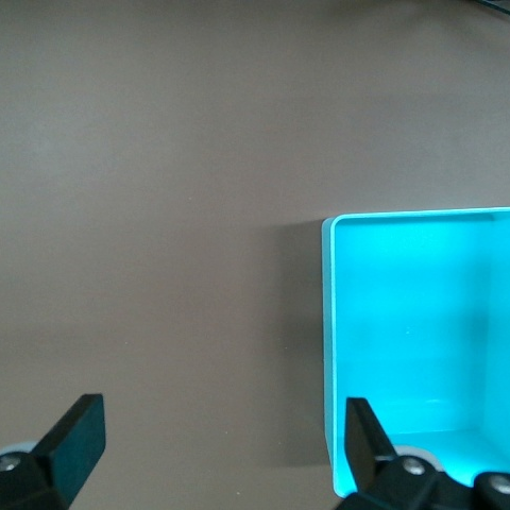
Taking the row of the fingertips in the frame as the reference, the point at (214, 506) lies below it.
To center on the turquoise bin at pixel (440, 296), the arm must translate right.
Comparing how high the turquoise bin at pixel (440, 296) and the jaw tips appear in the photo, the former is higher.
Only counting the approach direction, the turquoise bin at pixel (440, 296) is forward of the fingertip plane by 36.8 cm.
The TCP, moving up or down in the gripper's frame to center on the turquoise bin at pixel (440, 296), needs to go 3.6 cm down.
